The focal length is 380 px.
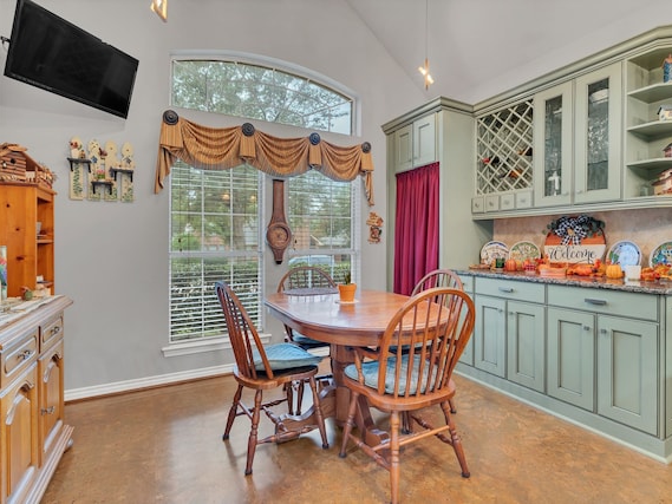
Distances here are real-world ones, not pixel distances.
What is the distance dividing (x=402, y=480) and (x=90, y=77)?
3.21 m

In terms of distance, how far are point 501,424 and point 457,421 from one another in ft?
0.92

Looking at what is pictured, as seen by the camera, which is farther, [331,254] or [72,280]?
[331,254]

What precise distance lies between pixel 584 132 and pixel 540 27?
1.11m

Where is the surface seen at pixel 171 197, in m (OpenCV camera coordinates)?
(-1.41, -0.47, 3.31)

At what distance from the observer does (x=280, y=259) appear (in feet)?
12.2

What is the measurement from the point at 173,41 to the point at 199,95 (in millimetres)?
442

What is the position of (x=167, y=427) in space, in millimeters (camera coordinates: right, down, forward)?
(-1100, 1150, 2514)

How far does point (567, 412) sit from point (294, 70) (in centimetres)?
380

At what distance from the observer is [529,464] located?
2.02 m

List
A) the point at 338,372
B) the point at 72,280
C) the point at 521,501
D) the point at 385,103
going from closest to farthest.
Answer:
the point at 521,501
the point at 338,372
the point at 72,280
the point at 385,103

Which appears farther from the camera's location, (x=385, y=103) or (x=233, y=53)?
(x=385, y=103)

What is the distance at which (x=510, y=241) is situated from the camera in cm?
355

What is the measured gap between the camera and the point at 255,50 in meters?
3.61

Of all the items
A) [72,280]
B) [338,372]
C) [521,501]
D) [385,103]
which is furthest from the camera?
[385,103]

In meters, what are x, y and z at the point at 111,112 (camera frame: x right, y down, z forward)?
(-1.67, -1.04, 2.88)

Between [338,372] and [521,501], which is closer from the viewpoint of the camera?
[521,501]

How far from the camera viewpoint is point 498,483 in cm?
186

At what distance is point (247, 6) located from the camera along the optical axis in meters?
3.56

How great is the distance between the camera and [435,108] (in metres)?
3.49

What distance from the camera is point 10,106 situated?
2.74 metres

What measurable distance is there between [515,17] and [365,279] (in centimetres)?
279

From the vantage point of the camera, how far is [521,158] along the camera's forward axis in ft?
10.5
